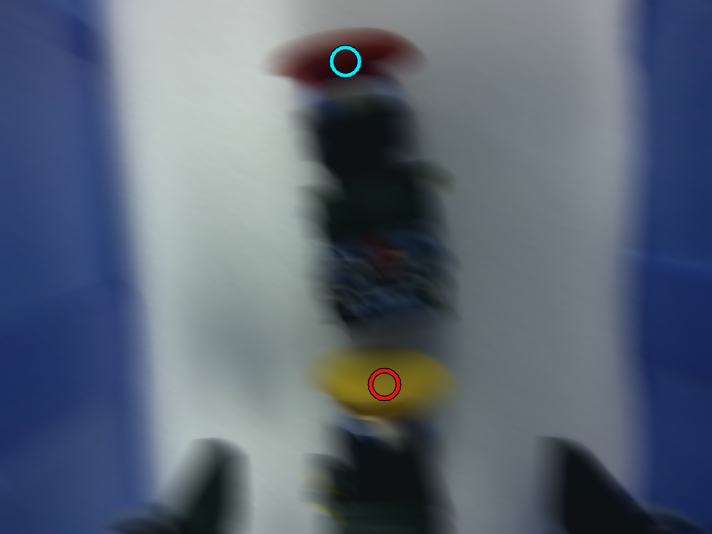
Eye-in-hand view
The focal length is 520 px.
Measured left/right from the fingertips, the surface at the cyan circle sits 0.6 inches to the left.
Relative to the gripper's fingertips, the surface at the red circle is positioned 0.2 inches to the left, 0.9 inches up and 0.2 inches back.
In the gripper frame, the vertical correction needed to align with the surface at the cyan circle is 4.5 inches up.
